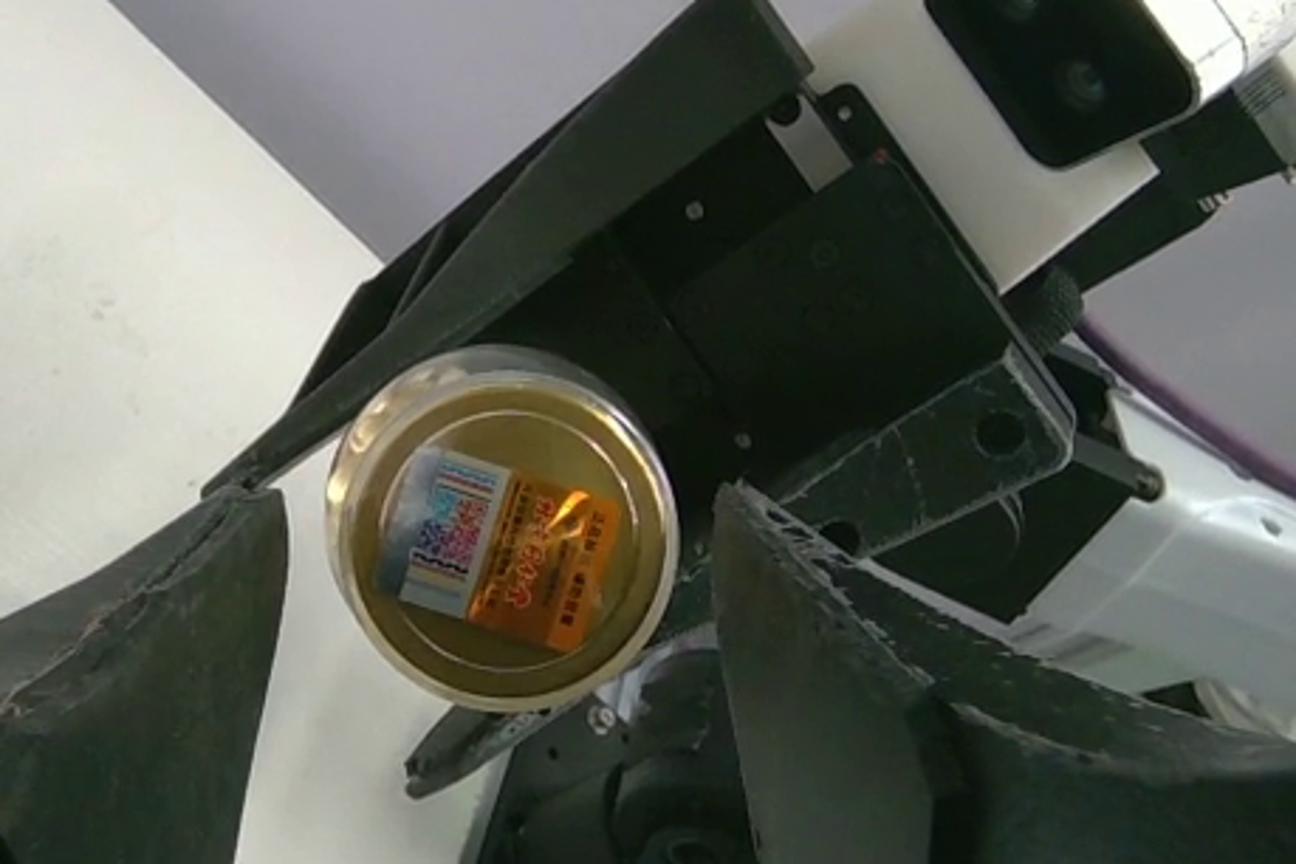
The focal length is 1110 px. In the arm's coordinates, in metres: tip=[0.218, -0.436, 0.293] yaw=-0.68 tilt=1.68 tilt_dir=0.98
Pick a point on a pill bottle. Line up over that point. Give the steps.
Pill bottle: at (501, 498)
Spot straight below the gripper: (493, 509)
Gap right in the picture ≈ -0.010 m
Gap up in the picture ≈ -0.012 m
Picture right, in the arm's axes = (cos(yaw), sin(yaw)) = (cos(-0.68), sin(-0.68)) = (0.778, -0.629)
Picture up, in the arm's axes = (-sin(yaw), cos(yaw)) = (0.629, 0.778)
Move = gap right × picture right + gap up × picture up = -0.010 × (0.778, -0.629) + (-0.012) × (0.629, 0.778) = (-0.015, -0.003) m
New position = tip + move = (0.218, -0.436) + (-0.015, -0.003) = (0.203, -0.439) m
Distance to move = √((-0.015)² + (-0.003)²) = 0.015 m
Lined up to begin with (within 0.02 m)? 0.015 < 0.02, so yes
